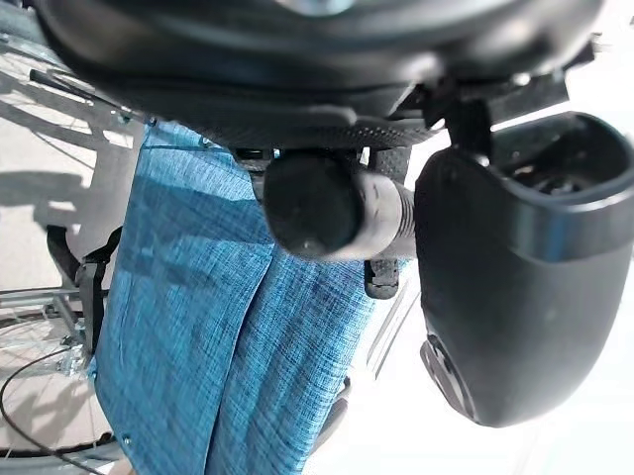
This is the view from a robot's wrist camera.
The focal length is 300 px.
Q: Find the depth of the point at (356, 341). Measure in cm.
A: 20 centimetres.
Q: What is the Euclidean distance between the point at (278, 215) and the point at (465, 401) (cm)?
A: 7 centimetres.
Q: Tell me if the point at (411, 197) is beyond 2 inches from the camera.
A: Yes.
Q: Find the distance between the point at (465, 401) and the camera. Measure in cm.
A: 8 centimetres.
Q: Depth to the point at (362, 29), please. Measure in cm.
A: 4 centimetres.
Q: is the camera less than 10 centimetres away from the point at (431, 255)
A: Yes.
